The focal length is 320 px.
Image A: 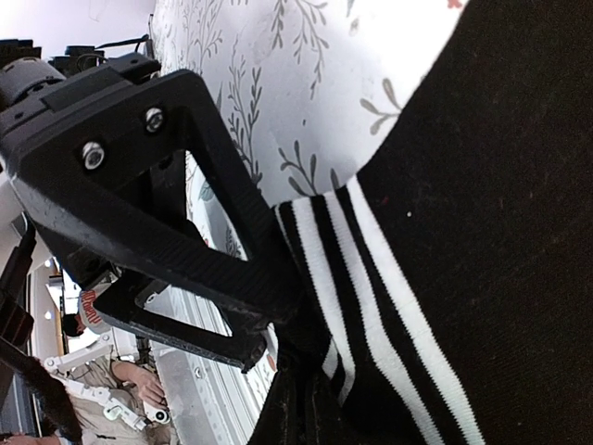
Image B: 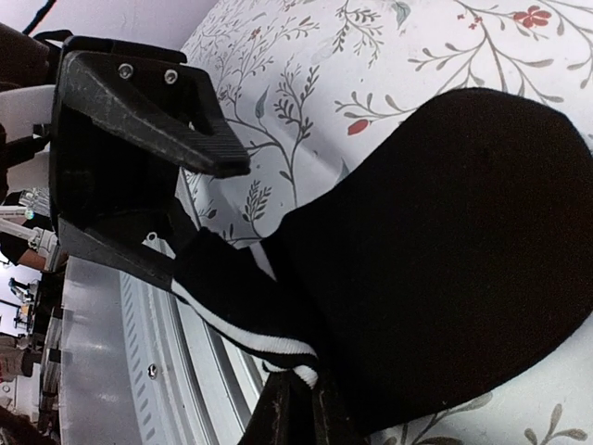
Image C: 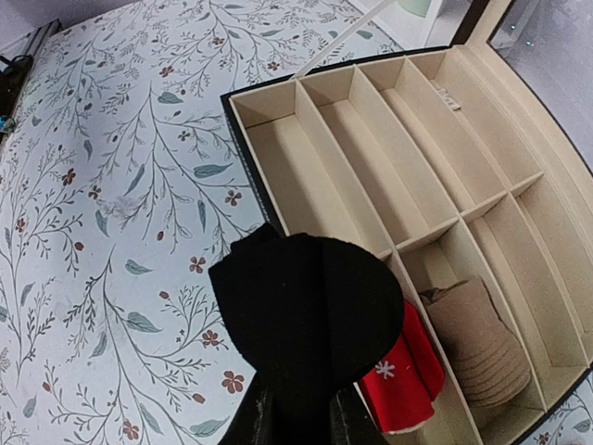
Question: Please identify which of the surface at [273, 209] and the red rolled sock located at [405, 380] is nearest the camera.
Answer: The red rolled sock located at [405, 380].

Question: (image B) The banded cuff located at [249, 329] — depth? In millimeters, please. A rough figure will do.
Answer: Around 87mm.

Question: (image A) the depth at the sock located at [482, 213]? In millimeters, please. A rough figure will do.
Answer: Roughly 53mm.

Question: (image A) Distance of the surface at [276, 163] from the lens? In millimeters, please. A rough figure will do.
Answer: About 111mm.

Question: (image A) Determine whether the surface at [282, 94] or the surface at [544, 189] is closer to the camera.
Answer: The surface at [544, 189], it seems.

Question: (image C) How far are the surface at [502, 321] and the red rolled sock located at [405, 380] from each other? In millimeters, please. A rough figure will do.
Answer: I'd say 85mm.

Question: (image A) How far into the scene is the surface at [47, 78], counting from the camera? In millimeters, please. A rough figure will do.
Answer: Roughly 111mm from the viewpoint.

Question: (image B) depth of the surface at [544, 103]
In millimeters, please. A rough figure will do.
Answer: That's 75mm.

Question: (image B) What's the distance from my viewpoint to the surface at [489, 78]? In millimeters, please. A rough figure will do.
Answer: The surface at [489, 78] sits about 92mm away.

